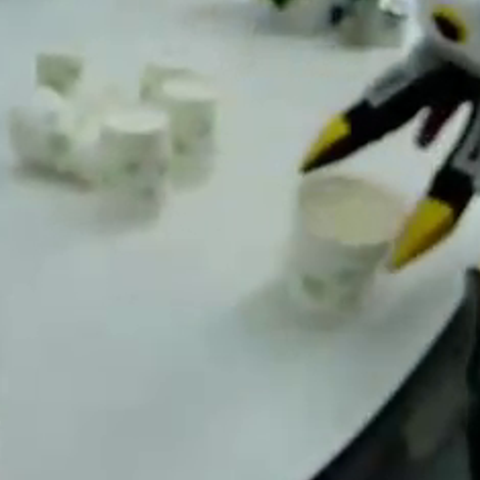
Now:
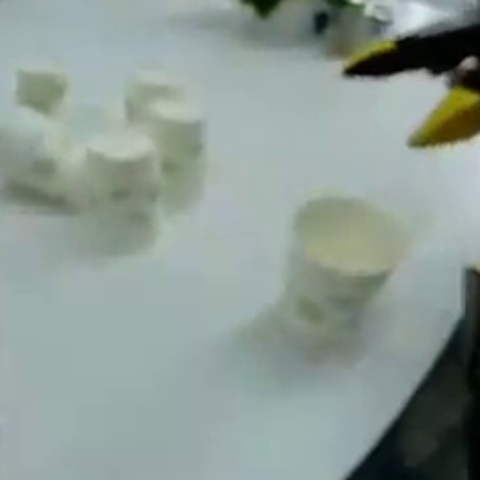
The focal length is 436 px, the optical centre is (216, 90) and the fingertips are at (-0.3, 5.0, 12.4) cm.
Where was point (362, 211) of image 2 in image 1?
[365, 187]
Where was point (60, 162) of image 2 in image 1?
[74, 140]
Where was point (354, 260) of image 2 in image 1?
[356, 232]
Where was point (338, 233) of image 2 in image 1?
[341, 206]
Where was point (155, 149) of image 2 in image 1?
[168, 125]
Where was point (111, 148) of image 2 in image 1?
[124, 123]
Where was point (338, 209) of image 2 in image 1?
[342, 187]
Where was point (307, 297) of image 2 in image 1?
[309, 271]
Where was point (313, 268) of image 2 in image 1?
[316, 242]
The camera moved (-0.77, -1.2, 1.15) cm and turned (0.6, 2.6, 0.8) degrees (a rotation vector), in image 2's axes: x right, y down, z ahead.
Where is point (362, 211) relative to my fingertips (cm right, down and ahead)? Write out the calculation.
Match in image 1: (365, 187)
Lens distortion: too large to triangulate
Depth by eye ≈ 26.1 cm
Right of the camera ≈ 9.3 cm
Down from the camera ≈ 7.8 cm
From the fingertips = (right, down, depth) - fingertips = (9.3, 7.8, 26.1) - (-0.3, 5.0, 12.4) = (9.6, 2.8, 13.7) cm
Between the fingers? no
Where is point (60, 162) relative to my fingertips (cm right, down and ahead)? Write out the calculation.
Match in image 1: (74, 140)
Lens distortion: too large to triangulate
Depth by eye ≈ 33.0 cm
Right of the camera ≈ -12.6 cm
Down from the camera ≈ 5.8 cm
From the fingertips = (right, down, depth) - fingertips = (-12.6, 5.8, 33.0) - (-0.3, 5.0, 12.4) = (-12.3, 0.8, 20.6) cm
Between the fingers? no
